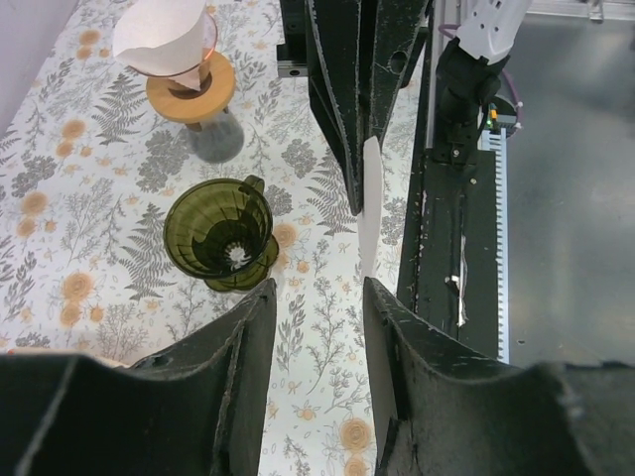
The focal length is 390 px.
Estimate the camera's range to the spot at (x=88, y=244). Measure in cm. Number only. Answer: 59.6
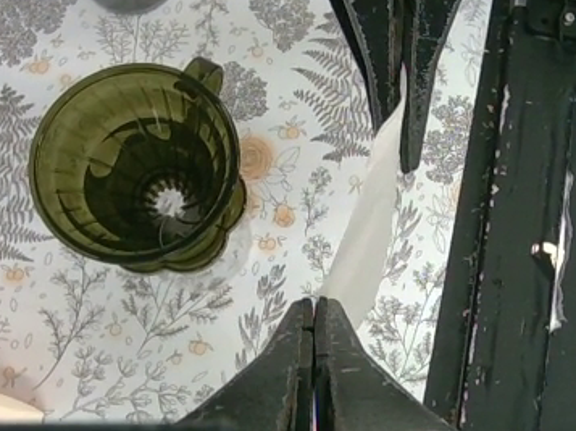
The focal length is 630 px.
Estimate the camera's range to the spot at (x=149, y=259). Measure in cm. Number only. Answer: 30.8
